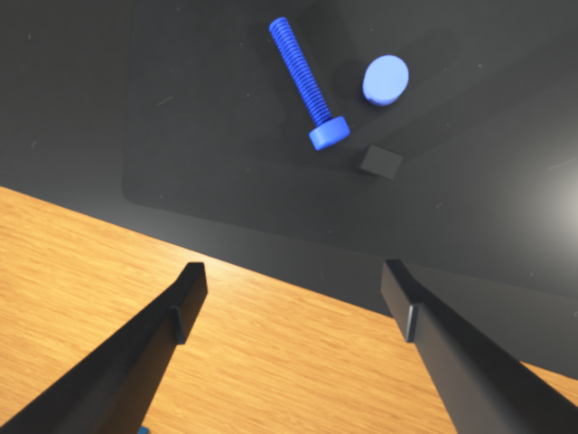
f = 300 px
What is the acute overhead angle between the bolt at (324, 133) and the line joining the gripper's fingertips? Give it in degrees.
64°
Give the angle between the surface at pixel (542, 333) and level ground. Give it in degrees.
0°
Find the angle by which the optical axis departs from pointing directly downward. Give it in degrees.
14°
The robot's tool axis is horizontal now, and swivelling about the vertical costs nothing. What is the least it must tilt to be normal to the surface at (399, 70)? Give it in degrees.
90°
